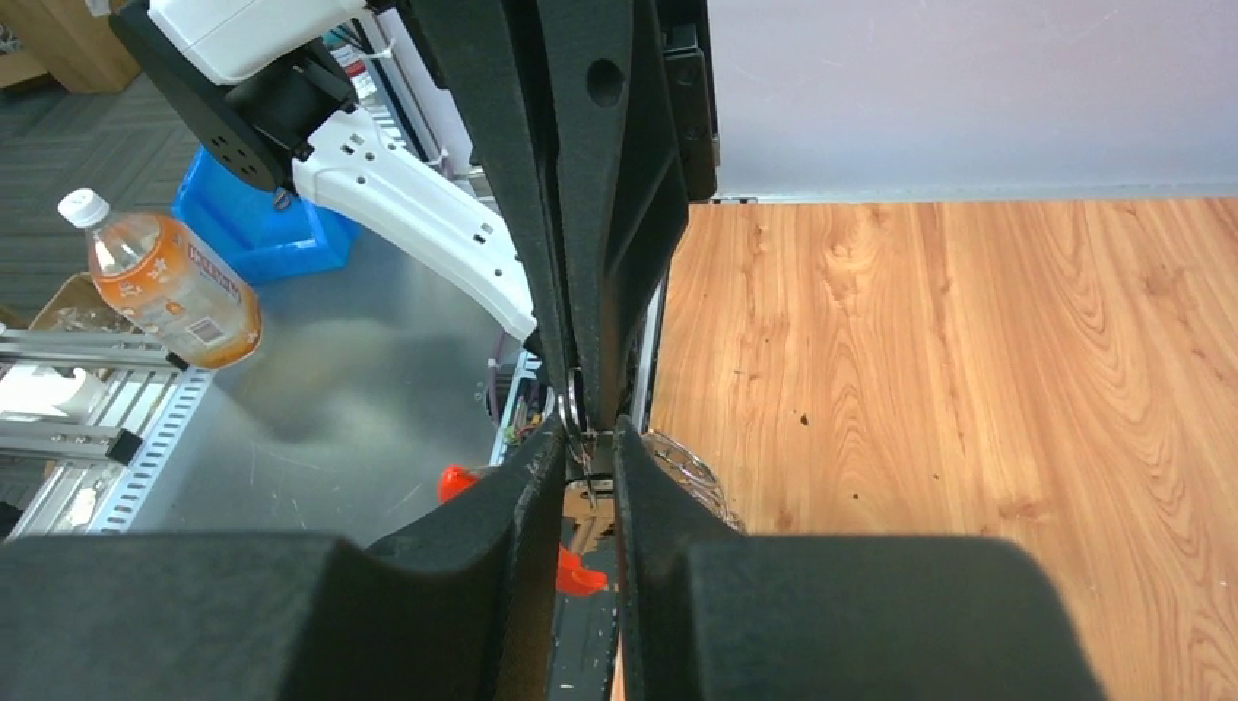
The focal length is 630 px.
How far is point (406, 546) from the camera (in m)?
0.07
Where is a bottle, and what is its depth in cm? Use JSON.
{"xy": [165, 281], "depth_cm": 56.3}
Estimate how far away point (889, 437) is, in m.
0.50
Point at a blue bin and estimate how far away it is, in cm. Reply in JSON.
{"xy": [247, 240], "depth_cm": 73.8}
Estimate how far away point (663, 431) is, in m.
0.54
